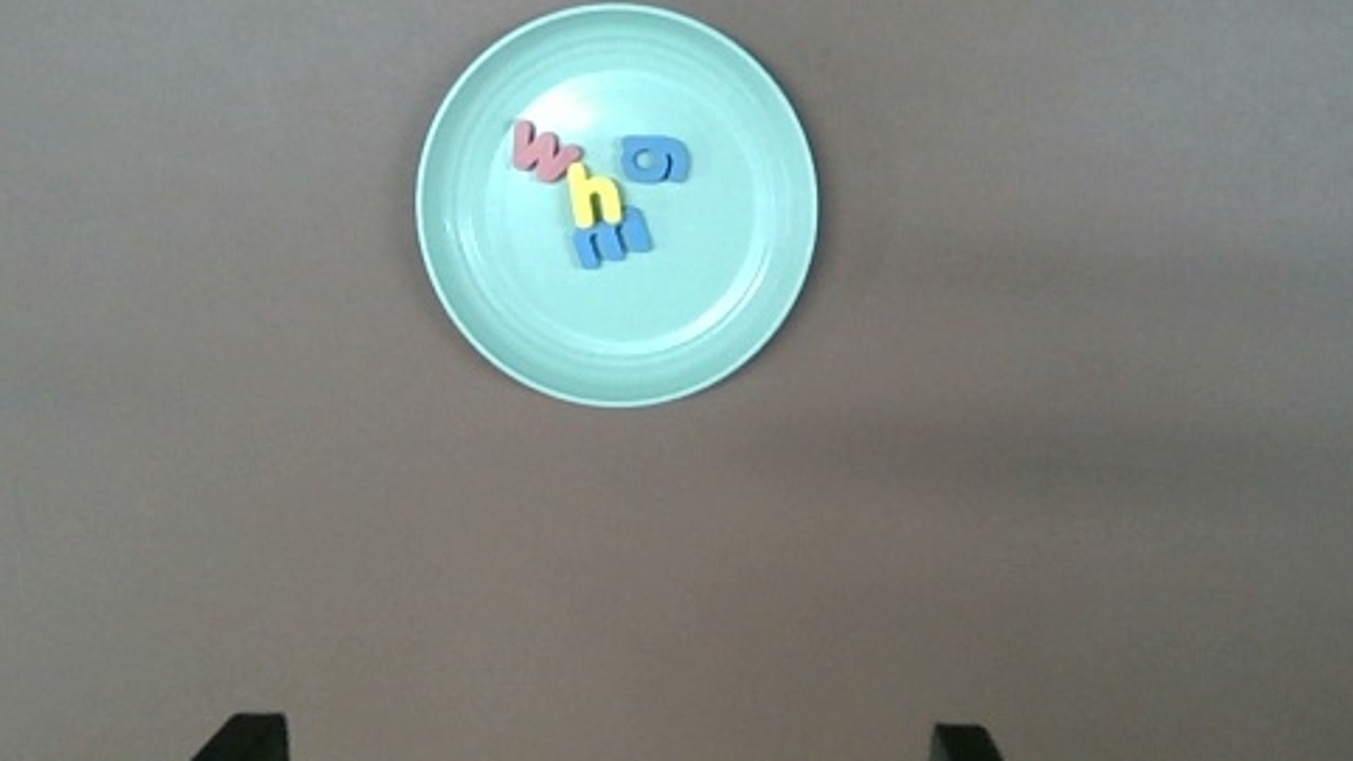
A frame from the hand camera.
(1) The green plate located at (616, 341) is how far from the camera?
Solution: It's 57 centimetres away.
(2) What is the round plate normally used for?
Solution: serving food
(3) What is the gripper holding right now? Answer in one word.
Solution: nothing
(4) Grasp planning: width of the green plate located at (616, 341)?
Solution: Close to 20 centimetres.
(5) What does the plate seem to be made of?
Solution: It seems to be made of a hard, glossy material such as plastic or ceramic.
